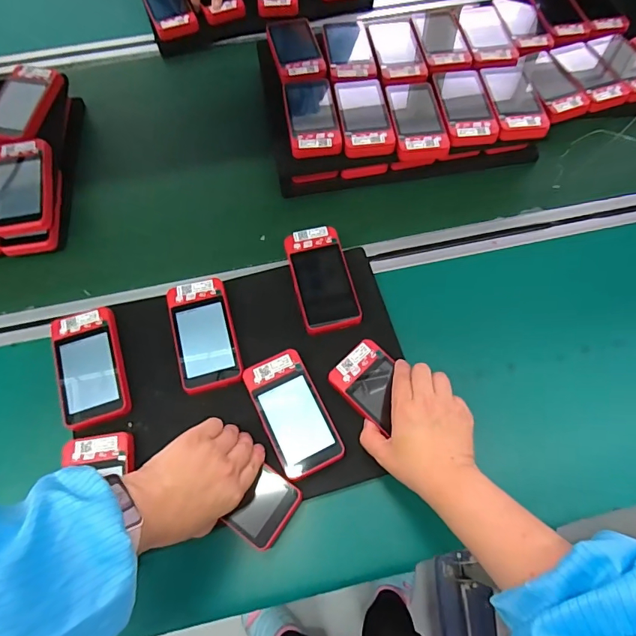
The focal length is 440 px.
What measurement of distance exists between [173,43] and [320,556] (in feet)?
2.34

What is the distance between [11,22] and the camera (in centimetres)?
67.7

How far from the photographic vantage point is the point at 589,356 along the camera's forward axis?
48.5cm

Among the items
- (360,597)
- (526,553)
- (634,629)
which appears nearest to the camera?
(634,629)

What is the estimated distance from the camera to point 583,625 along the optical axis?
0.24 metres

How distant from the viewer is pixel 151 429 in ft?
1.45

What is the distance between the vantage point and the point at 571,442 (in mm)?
437

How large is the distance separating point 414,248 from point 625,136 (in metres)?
0.34

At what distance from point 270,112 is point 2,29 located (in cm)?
46.2

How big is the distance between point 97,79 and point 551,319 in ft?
2.26

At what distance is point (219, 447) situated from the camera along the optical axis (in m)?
0.36

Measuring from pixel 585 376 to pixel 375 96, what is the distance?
0.41 meters

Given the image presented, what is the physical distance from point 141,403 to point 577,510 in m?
0.44

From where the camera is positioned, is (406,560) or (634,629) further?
(406,560)

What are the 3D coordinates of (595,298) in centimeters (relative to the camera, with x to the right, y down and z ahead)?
(32.6, -2.3, 51.1)

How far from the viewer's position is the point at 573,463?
43.0cm

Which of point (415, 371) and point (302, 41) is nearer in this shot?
point (415, 371)

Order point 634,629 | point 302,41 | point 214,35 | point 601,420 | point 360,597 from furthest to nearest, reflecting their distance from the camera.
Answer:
point 360,597 → point 214,35 → point 302,41 → point 601,420 → point 634,629

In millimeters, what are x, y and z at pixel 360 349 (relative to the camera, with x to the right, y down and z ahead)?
(44, 33, 451)

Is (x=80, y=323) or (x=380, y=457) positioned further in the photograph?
(x=80, y=323)

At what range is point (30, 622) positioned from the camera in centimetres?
21.2

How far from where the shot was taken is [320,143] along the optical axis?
51.9cm

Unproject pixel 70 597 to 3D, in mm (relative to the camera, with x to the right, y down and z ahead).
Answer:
(-131, 149, 232)
